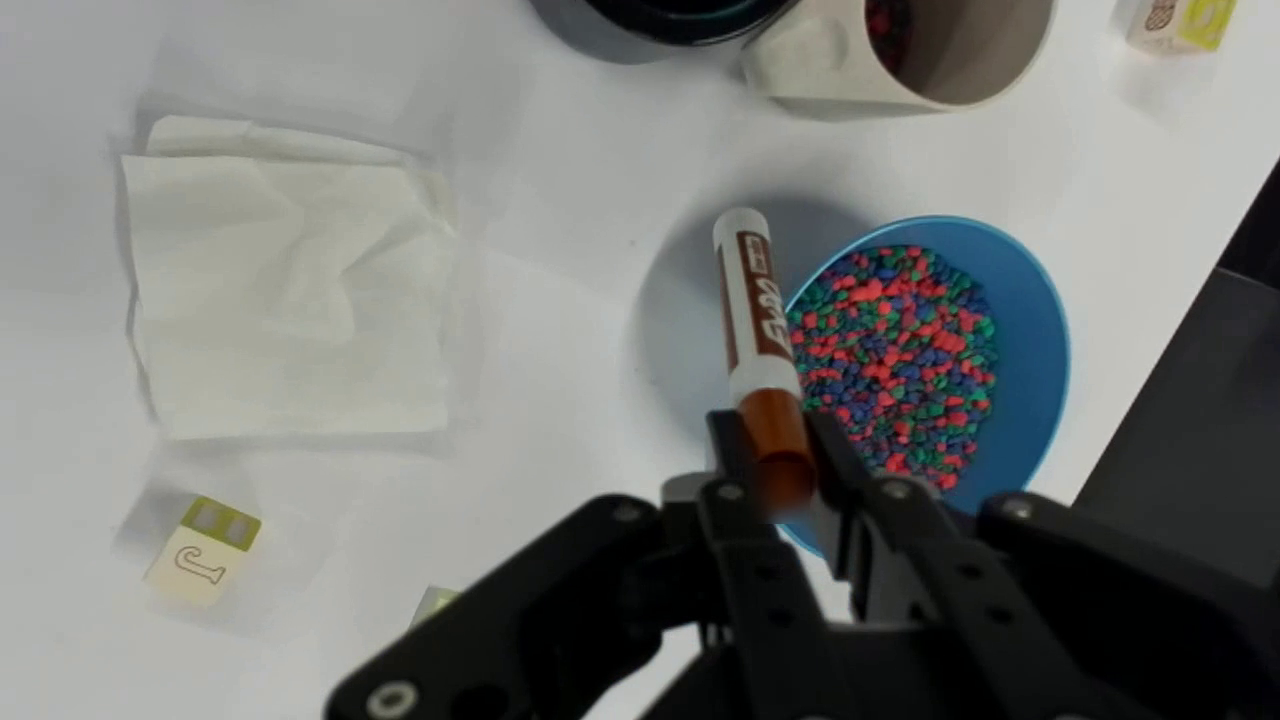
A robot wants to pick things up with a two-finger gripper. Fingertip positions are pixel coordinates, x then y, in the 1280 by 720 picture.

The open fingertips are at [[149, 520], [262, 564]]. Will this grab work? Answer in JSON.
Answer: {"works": true}

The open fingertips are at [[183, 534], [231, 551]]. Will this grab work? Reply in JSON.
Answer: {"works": false, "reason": "too_narrow"}

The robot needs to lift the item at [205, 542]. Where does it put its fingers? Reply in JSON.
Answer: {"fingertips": [[148, 518], [264, 566]]}

